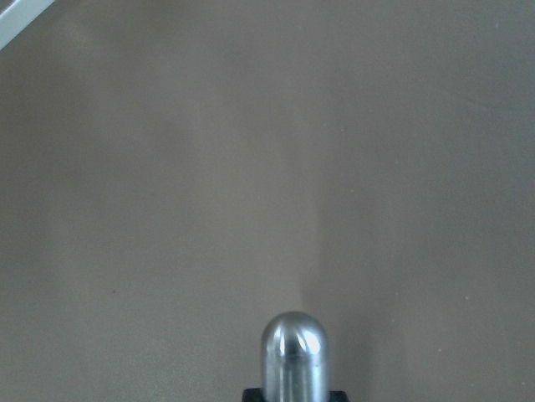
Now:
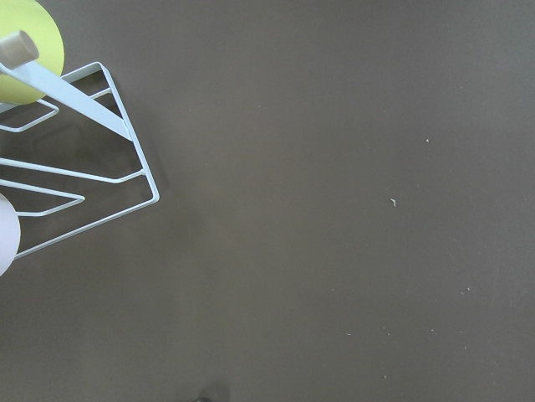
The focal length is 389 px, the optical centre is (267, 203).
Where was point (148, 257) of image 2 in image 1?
[122, 63]
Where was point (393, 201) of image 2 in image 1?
out of view
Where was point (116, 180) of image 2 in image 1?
out of view
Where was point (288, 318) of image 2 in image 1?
[414, 111]
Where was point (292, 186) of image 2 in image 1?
out of view
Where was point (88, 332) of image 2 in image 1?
[60, 221]
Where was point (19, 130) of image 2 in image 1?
out of view
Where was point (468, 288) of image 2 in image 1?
out of view
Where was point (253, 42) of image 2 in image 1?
out of view
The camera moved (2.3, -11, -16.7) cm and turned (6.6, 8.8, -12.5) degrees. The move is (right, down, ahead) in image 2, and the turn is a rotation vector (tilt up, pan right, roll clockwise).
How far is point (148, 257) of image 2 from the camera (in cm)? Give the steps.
Same point in image 1: (122, 63)
Lens distortion: small
Without the rotation = (122, 63) rotated by (-6.6, -8.8, 12.5) degrees = (88, 69)
Parallax in y = 69 − 257 = -188 px
Pixels from centre = 69 − 203 = -134 px
Depth = (focal length × move down − pixels from centre × move ahead) ÷ parallax = (389 × (-11) − (-134) × (-16.7)) ÷ (-188) = (-4279 − 2237.8) ÷ (-188) = -6516.8 ÷ (-188) = 34.7 cm
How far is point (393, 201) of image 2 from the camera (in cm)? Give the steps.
Same point in image 1: out of view, so can't triangulate
Depth by eye ≈ 35.0 cm
